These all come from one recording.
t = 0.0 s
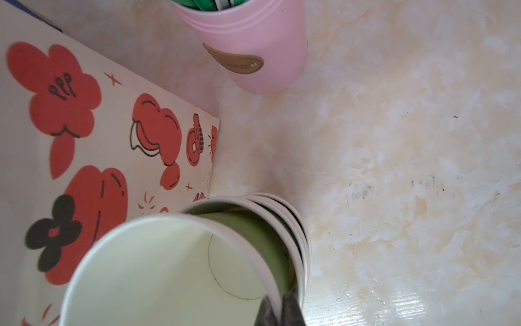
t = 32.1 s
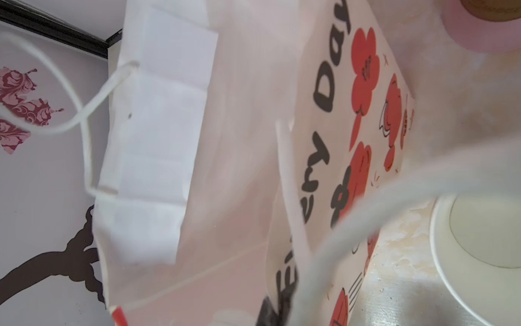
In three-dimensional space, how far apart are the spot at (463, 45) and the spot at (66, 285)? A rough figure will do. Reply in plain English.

Straight-line distance, the spot at (463, 45) to the spot at (66, 285): 0.87 meters.

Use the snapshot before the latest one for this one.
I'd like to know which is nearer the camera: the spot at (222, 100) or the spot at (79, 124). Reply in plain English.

The spot at (222, 100) and the spot at (79, 124) differ in depth, and the closer of them is the spot at (79, 124).

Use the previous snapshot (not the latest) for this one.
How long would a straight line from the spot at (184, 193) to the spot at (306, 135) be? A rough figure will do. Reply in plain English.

Straight-line distance, the spot at (184, 193) to the spot at (306, 135): 0.15 meters.

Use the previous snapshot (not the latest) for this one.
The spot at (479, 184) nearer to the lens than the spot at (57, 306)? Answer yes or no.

no

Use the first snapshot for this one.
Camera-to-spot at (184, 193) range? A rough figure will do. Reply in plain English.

From the lens, the spot at (184, 193) is about 0.24 meters away.

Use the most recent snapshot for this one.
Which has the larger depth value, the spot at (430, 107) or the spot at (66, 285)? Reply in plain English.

Given the spot at (430, 107) and the spot at (66, 285), the farther one from the lens is the spot at (66, 285).

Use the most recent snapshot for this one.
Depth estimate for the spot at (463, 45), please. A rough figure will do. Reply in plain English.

The z-distance from the camera to the spot at (463, 45) is 0.25 meters.

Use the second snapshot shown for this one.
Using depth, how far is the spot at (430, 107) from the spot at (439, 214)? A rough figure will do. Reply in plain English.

The segment joining the spot at (430, 107) and the spot at (439, 214) has a length of 0.19 meters.

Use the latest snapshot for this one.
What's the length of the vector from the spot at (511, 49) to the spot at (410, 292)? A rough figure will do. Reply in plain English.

Measured point to point, the spot at (511, 49) and the spot at (410, 292) are 0.26 meters apart.

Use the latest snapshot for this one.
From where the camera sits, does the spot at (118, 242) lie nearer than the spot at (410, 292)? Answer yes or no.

yes

